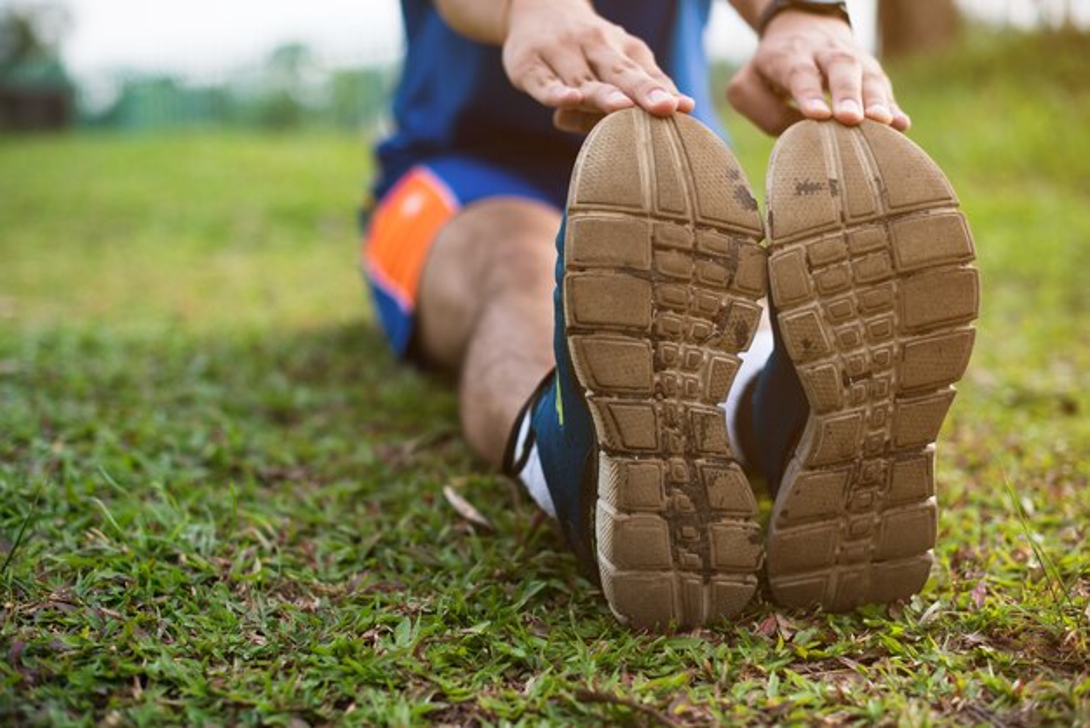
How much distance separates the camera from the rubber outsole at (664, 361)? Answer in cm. approximately 93.3 cm
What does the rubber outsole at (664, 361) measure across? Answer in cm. approximately 9.4 cm
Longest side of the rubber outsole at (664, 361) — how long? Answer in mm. approximately 290 mm
